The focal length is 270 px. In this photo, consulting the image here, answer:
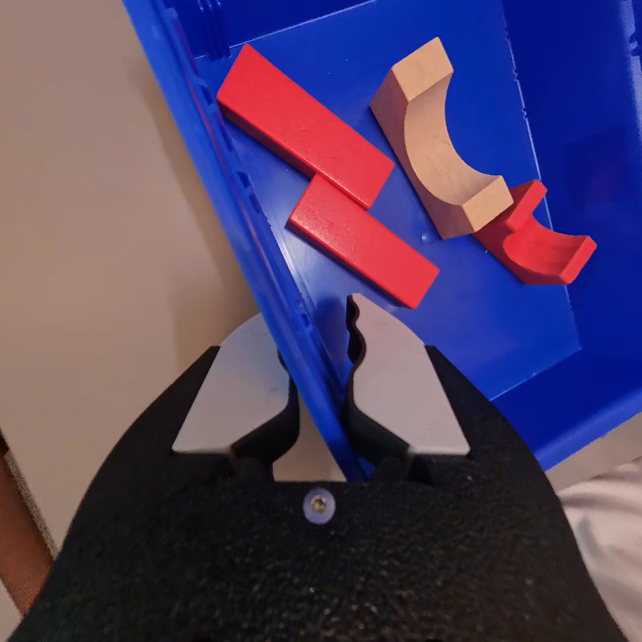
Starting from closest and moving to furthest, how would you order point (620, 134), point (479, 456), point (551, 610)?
point (551, 610), point (479, 456), point (620, 134)

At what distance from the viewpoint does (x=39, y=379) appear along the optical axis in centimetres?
15.8

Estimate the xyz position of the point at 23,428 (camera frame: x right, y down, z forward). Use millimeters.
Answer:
(-178, 64, 161)

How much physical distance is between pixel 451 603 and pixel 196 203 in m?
0.19

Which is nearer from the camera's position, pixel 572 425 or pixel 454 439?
pixel 454 439

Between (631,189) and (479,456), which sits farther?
(631,189)

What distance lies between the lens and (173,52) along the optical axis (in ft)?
0.22

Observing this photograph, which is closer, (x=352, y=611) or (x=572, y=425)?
(x=352, y=611)

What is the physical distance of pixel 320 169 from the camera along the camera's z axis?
139mm

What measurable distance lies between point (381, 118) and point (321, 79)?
0.04m

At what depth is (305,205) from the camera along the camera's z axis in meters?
0.14

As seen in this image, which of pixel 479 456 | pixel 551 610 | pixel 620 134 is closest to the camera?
pixel 551 610

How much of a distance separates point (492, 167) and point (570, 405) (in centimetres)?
16.3

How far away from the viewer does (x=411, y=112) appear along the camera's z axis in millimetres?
139

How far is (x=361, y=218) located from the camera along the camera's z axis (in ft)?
0.48

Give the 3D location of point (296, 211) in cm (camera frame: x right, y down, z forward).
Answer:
(-1.3, -5.7, 14.0)

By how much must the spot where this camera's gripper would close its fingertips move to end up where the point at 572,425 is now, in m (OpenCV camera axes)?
(0.153, 0.074, 0.020)

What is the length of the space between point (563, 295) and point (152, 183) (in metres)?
0.29

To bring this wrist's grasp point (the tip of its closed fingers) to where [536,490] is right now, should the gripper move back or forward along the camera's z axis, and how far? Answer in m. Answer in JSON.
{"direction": "back", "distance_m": 0.089}

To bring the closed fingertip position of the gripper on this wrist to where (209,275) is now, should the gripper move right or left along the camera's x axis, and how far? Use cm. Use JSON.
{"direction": "left", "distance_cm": 7.0}

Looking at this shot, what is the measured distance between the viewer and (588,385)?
0.18 m

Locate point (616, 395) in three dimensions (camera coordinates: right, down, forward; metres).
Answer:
(0.185, 0.047, 0.169)

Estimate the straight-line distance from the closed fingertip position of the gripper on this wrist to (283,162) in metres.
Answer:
0.08

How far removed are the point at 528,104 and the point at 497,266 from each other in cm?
10.1

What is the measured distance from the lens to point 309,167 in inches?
5.50

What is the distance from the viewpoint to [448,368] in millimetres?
84

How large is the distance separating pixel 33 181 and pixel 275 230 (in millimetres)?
123
